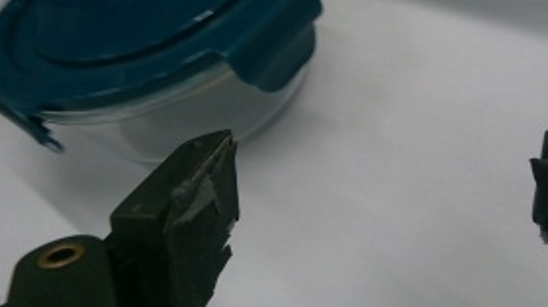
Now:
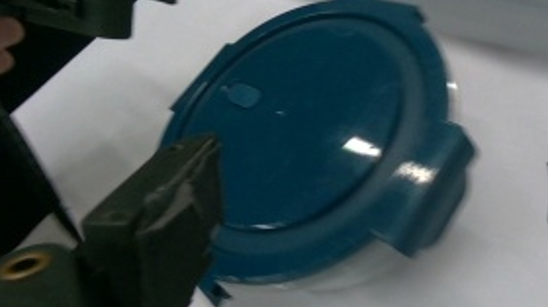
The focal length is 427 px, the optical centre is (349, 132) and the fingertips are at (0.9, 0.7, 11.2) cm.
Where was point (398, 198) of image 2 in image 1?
[240, 27]
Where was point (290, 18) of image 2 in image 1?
out of view
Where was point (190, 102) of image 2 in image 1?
out of view
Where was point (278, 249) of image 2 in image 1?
[109, 72]
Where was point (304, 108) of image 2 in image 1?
out of view
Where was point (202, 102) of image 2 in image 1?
out of view
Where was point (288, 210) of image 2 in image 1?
[128, 42]
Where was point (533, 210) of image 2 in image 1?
[382, 100]
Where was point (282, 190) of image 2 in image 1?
[126, 30]
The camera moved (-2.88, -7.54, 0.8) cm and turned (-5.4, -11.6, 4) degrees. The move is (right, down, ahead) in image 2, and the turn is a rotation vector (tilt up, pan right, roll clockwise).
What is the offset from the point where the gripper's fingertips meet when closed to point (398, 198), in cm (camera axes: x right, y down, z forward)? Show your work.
Same point in image 1: (240, 27)
Lens distortion: small
With the camera's turn undone = (240, 27) rotated by (5.4, 11.6, -4) degrees = (319, -8)
Parallax in y = -8 - 198 = -206 px
Pixels from centre = -8 - 132 = -140 px
Depth = (focal length * move down - pixels from centre * move ahead) / parallax = (427 * (-7.54) - (-140) * 0.8) / (-206) = (-3219.58 - (-112)) / (-206) = -3107.58 / (-206) = 15.1 cm
Right of the camera = (x - centre x) * depth / focal length = (398 - 349) * 15.1 / 427 = 1.7 cm
Down from the camera = (y - centre y) * depth / focal length = (198 - 132) * 15.1 / 427 = 2.3 cm
From the fingertips = (right, down, depth) - fingertips = (1.7, 2.3, 15.1) - (0.9, 0.7, 11.2) = (0.8, 1.6, 3.9) cm
Would closing now pinch that exact spot? no
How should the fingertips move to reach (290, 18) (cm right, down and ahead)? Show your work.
Same point in image 1: out of view, so can't triangulate
Depth ≈ 22.7 cm
Right of the camera = (x - centre x) * depth / focal length = (290 - 349) * 22.7 / 427 = -3.1 cm
Down from the camera = (y - centre y) * depth / focal length = (18 - 132) * 22.7 / 427 = -6.1 cm
From the fingertips = (right, down, depth) - fingertips = (-3.1, -6.1, 22.7) - (0.9, 0.7, 11.2) = (-4.0, -6.8, 11.5) cm
Would closing now pinch that exact spot? no
